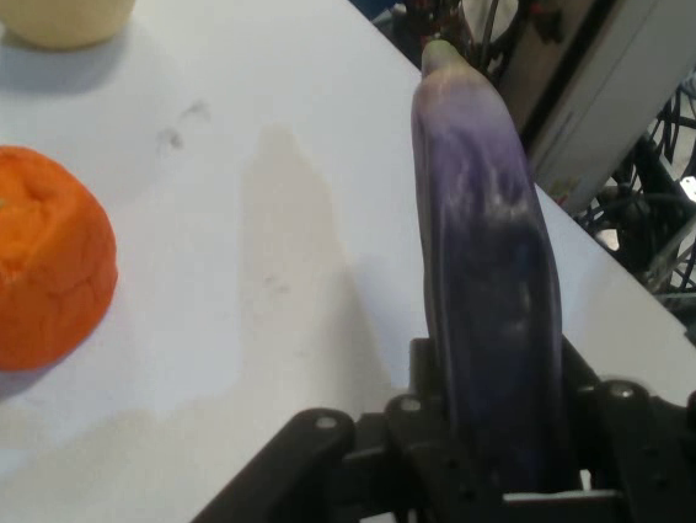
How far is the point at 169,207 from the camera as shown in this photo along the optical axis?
28.8 cm

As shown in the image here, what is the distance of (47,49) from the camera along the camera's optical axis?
322 millimetres

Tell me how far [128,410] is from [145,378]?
0.48 inches

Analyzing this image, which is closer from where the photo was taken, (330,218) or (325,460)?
(325,460)

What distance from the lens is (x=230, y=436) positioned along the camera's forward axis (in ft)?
0.795

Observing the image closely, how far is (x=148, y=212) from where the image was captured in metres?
0.285

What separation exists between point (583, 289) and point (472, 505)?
0.707 ft

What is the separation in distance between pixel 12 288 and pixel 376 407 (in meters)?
0.121

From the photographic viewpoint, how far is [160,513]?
0.225 metres

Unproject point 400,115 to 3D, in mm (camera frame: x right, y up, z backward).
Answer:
(24, 68, -342)

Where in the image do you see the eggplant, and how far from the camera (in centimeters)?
[488, 314], 15.4 centimeters

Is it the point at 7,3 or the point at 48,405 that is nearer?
the point at 48,405

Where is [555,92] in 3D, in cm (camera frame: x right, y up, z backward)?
(16.2, 13.2, -58.2)

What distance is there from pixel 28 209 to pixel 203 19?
170mm

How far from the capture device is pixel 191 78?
330 millimetres

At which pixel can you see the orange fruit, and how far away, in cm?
(27, 257), 21.2 cm

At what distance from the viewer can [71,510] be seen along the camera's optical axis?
0.221 metres

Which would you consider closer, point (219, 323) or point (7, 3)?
point (219, 323)

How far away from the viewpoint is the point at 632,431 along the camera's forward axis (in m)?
0.120
